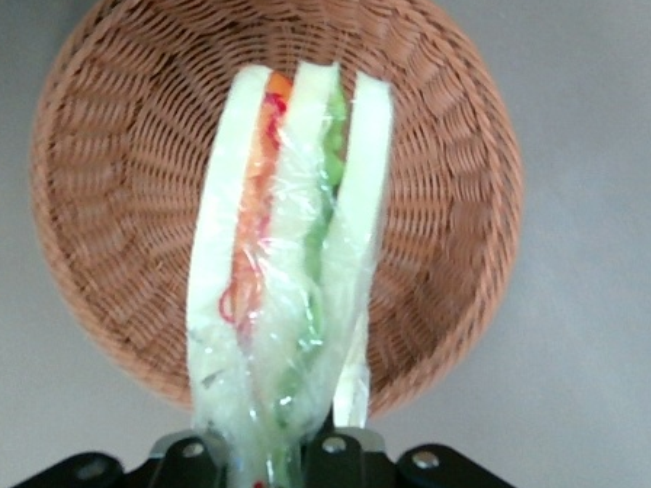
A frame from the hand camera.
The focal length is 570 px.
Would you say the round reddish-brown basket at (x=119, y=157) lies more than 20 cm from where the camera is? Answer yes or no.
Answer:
yes
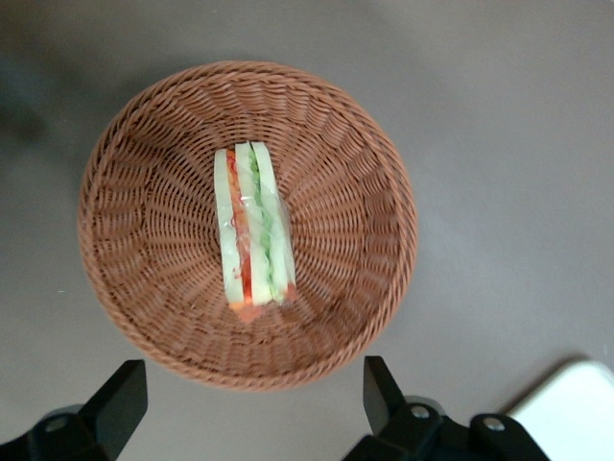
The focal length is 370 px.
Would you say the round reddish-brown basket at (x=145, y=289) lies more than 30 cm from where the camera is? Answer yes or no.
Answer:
yes
